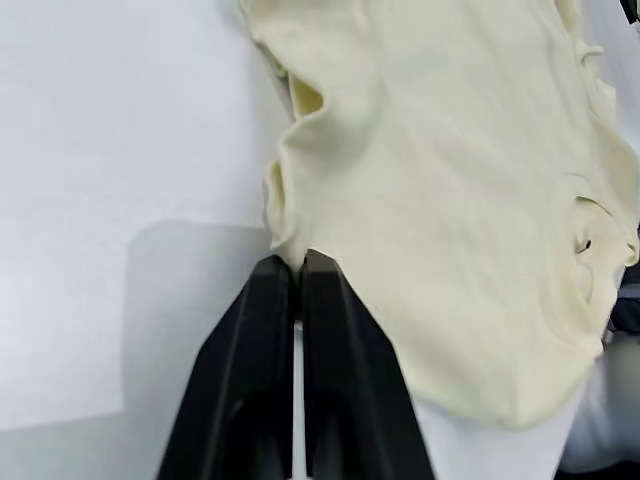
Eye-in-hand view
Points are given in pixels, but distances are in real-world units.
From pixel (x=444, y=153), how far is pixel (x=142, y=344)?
Approx. 15.2 centimeters.
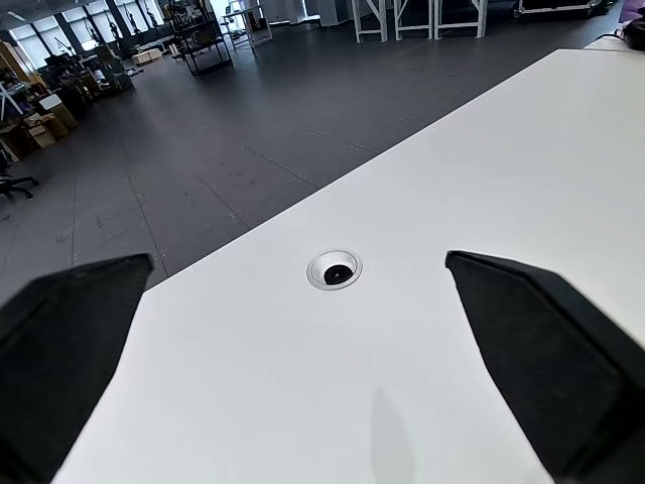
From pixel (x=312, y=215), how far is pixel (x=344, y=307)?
Approx. 19.0 centimeters.
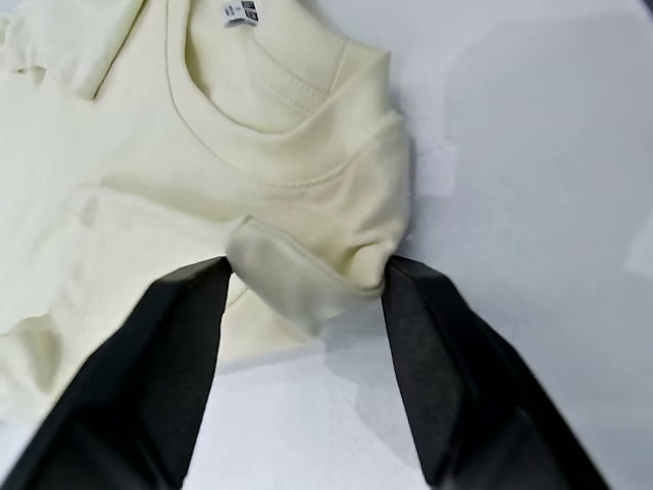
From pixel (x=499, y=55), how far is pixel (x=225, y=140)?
Approx. 9.8 centimeters.
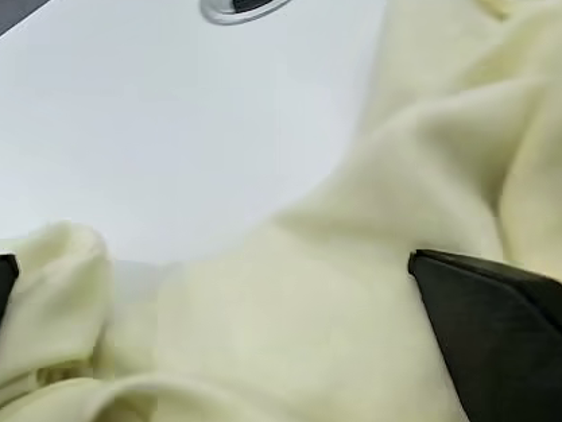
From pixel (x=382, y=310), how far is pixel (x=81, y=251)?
Approx. 7.7 centimeters.
